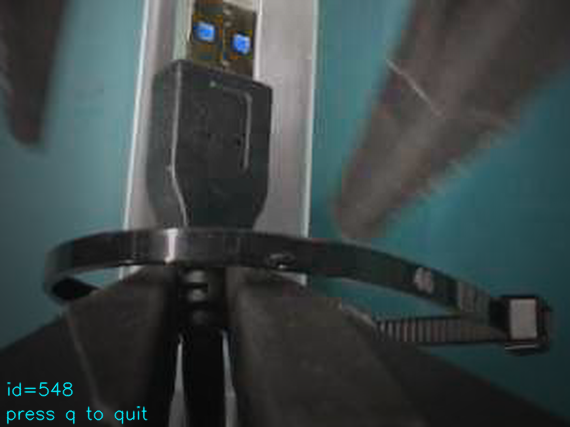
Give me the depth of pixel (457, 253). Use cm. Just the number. 23.9
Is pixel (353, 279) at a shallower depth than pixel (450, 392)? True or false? false
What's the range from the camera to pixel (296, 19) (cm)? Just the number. 21.8
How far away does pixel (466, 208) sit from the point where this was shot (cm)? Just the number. 24.3
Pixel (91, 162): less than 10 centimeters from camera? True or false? false
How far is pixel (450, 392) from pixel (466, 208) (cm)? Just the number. 15.3
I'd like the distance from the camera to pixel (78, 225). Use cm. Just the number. 22.5
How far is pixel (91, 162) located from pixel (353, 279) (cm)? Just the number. 9.2
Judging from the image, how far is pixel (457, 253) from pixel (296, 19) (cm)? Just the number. 5.7
